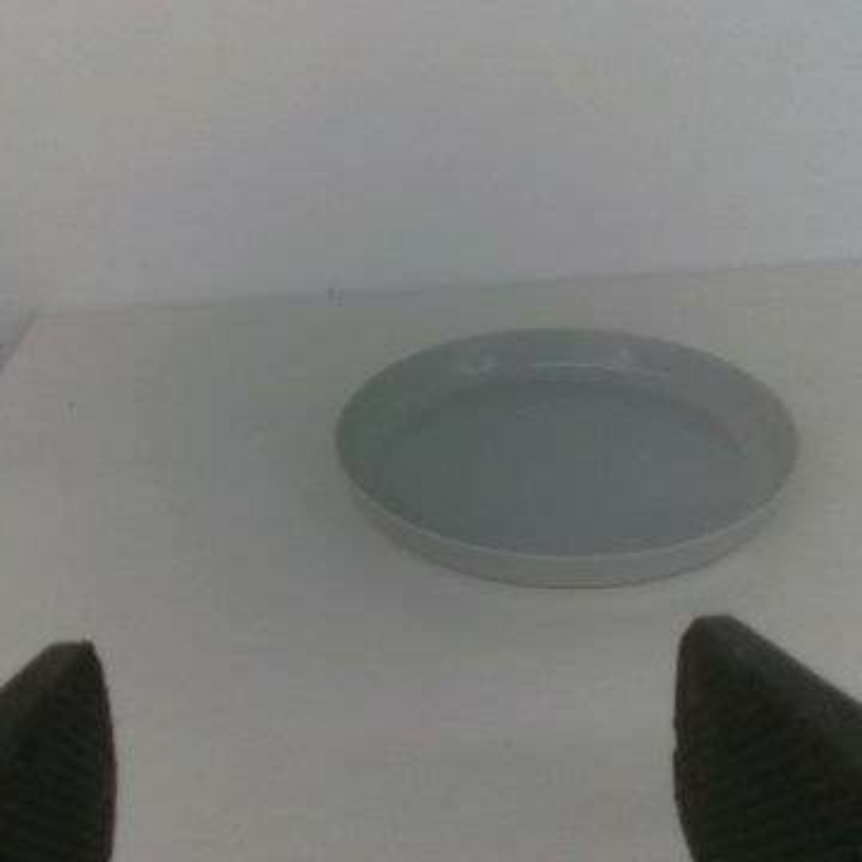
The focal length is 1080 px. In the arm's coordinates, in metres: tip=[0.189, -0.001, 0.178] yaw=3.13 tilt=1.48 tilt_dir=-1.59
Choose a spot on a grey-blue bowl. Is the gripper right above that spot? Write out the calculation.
Grey-blue bowl: at (571, 451)
Where the gripper would land: below the picture
Gap right in the picture ~ 0.080 m
Gap up in the picture ~ 0.313 m
Picture right, in the arm's axes = (cos(yaw), sin(yaw)) = (cos(3.13), sin(3.13)) = (-1.000, 0.012)
Picture up, in the arm's axes = (-sin(yaw), cos(yaw)) = (-0.012, -1.000)
Move = gap right * picture right + gap up * picture up = 0.080 * (-1.000, 0.012) + 0.313 * (-0.012, -1.000) = (-0.084, -0.312) m
New position = tip + move = (0.189, -0.001) + (-0.084, -0.312) = (0.105, -0.313) m
Distance to move = sqrt((-0.084)**2 + (-0.312)**2) = 0.323 m
Lined up (within 0.02 m)? 0.323 >= 0.02, so no
